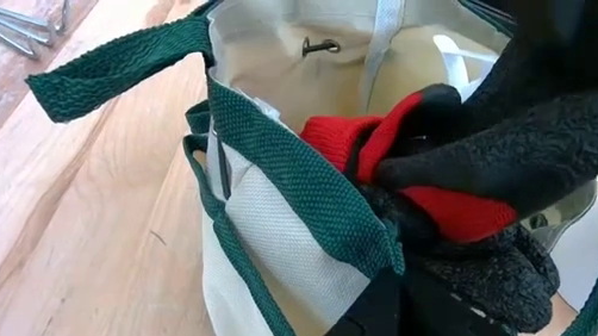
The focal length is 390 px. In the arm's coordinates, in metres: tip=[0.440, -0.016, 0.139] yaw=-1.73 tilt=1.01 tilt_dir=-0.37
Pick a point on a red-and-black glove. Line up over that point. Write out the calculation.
Red-and-black glove: pixel (475, 191)
Going straight down, the gripper lands at: (395, 283)
Gap right in the image ≈ 0.013 m
Gap up in the image ≈ 0.016 m
Image right, in the arm's axes = (cos(yaw), sin(yaw)) = (cos(-1.73), sin(-1.73)) = (-0.159, -0.987)
Image up, in the arm's axes = (-sin(yaw), cos(yaw)) = (0.987, -0.159)
Move = gap right · image right + gap up · image up = 0.013 · (-0.159, -0.987) + 0.016 · (0.987, -0.159) = (0.014, -0.015) m
Goal = tip + move = (0.440, -0.016) + (0.014, -0.015) = (0.454, -0.031) m
Distance to move = √(0.014² + (-0.015)²) = 0.021 m
Lined up already (within 0.02 m)? 0.021 ≥ 0.02, so no
